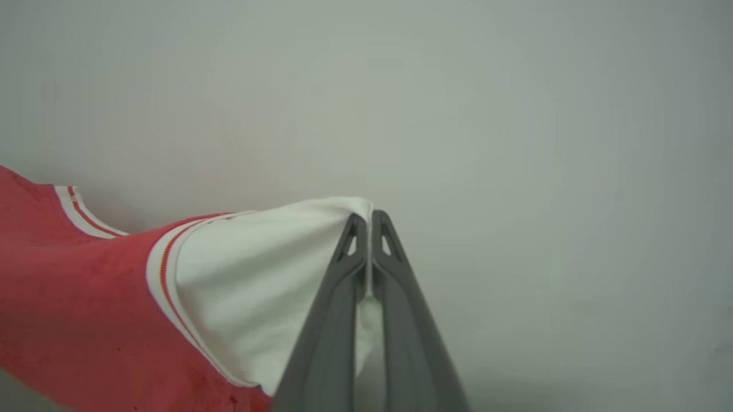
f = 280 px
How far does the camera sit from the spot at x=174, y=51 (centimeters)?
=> 21.0 centimeters or so.
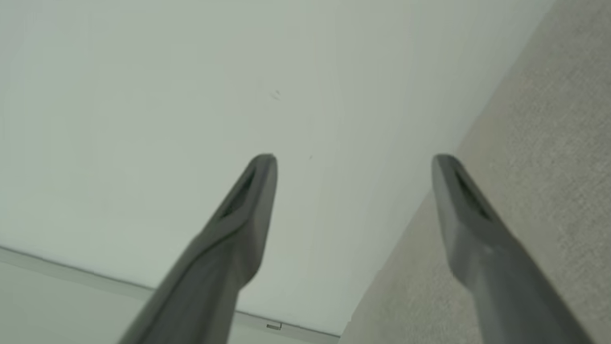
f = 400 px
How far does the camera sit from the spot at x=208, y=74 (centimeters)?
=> 65.1 centimeters or so.
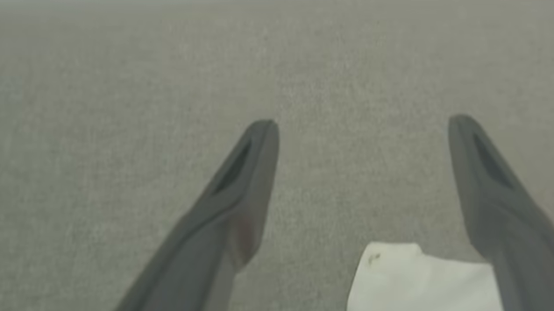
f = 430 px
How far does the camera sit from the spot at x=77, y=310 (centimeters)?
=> 22.3 centimeters or so.
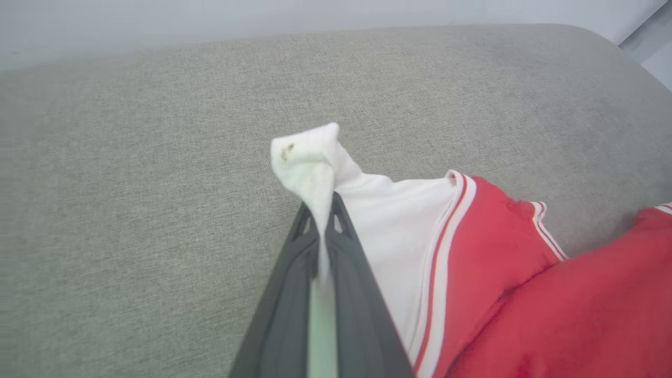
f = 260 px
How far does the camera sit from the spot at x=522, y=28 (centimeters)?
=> 40.3 centimeters or so.
